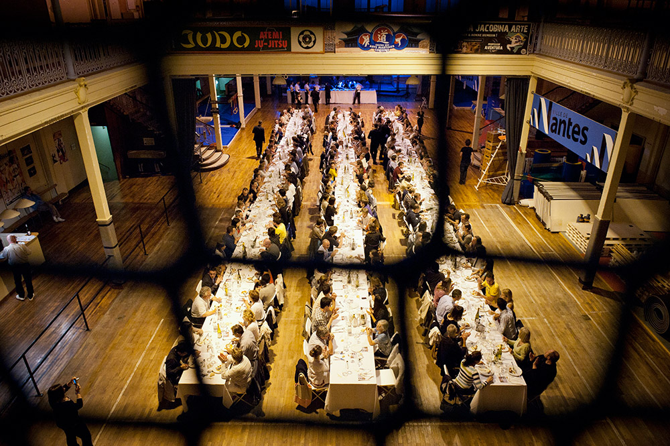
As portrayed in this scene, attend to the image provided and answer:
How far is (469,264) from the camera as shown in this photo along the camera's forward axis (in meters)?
6.66

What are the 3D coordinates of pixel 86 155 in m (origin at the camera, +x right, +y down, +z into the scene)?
(-3.89, -1.05, 6.91)

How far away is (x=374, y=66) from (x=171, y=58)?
4182 millimetres

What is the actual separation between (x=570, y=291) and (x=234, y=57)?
7.62 meters

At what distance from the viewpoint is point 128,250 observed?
851 cm

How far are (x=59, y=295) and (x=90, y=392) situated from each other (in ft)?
8.10

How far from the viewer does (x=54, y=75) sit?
233 inches

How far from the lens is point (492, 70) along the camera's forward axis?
923 cm

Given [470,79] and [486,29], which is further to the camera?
[470,79]

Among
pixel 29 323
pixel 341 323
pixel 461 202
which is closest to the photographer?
pixel 341 323

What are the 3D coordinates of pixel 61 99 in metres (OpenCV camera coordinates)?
(-3.73, -1.68, 6.03)

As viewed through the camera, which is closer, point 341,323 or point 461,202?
point 341,323

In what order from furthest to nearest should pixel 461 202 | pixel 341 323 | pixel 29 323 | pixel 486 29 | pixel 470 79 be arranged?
pixel 470 79 > pixel 461 202 > pixel 486 29 > pixel 29 323 > pixel 341 323

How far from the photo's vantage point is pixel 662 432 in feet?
16.0

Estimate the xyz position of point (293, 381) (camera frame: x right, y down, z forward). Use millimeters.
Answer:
(-525, 2023, 5637)

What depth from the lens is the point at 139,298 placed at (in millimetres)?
7246

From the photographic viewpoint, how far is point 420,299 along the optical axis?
700 centimetres

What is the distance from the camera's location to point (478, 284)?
6.22 metres

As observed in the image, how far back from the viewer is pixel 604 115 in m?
10.7

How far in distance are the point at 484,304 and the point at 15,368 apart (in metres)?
6.23

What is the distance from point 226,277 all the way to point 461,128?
12.9 meters

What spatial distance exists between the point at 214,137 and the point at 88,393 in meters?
11.4

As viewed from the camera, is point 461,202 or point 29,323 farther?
point 461,202
